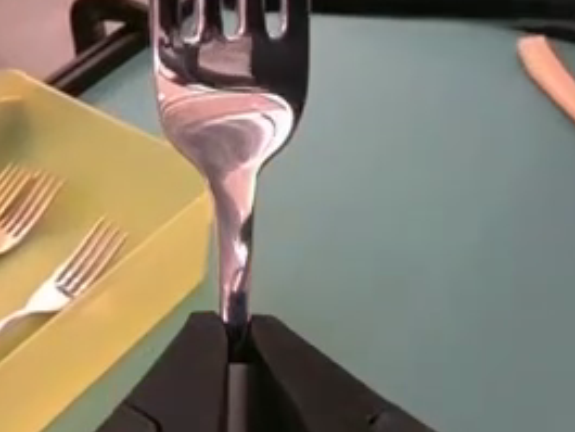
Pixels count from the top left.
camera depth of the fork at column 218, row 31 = 11 centimetres.
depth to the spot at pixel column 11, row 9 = 245 centimetres.
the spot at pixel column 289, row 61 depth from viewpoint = 11 centimetres.
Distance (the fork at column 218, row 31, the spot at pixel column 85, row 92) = 43 centimetres.
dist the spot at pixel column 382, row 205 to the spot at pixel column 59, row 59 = 202 centimetres.
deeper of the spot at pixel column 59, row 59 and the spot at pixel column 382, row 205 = The spot at pixel column 59, row 59.
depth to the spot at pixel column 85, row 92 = 51 centimetres.
